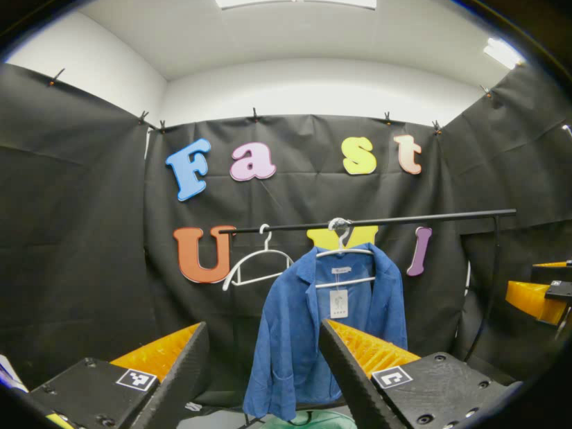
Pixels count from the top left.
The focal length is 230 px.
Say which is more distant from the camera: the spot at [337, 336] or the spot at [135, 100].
The spot at [135, 100]

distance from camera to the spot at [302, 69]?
164.7 cm

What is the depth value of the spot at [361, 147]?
106.0 cm

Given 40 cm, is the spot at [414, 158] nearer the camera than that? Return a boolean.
False

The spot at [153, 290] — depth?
87.3 cm

